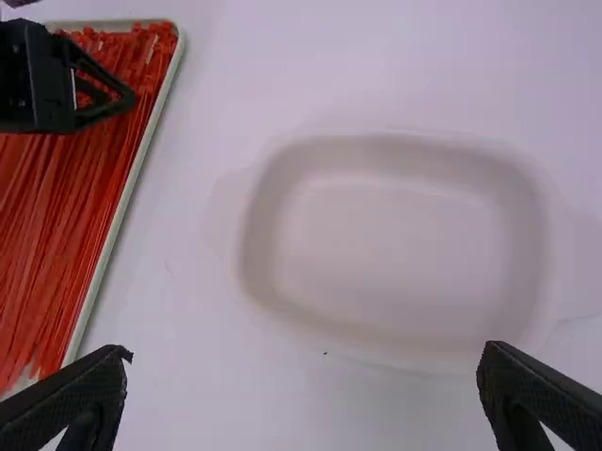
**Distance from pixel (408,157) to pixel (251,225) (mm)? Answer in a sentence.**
The actual distance between pixel (251,225) and pixel (408,157) is close to 119 mm.

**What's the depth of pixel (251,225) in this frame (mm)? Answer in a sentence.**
The distance between the lens and pixel (251,225) is 253 mm.

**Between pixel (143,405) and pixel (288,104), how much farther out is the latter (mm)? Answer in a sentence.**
The depth gap between pixel (143,405) and the farther pixel (288,104) is 51 mm.

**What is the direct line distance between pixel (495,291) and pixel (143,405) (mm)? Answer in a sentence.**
As the crow flies, pixel (495,291) to pixel (143,405) is 257 mm.

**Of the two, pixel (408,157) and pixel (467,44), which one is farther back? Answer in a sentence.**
Between pixel (408,157) and pixel (467,44), the one lying at greater depth is pixel (467,44).

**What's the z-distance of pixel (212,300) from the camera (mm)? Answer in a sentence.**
From the viewpoint of this photo, pixel (212,300) is 280 mm away.

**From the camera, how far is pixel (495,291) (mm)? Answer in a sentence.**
The scene depth at pixel (495,291) is 231 mm.

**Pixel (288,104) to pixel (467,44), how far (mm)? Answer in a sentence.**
distance from pixel (288,104) to pixel (467,44) is roughly 153 mm

